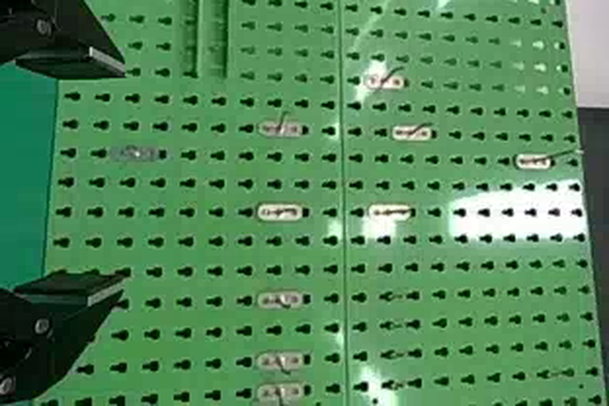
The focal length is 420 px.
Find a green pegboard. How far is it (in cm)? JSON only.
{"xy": [244, 192], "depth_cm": 82.1}
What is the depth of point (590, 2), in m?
1.145
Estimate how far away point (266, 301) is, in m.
0.796
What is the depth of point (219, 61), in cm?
85.6
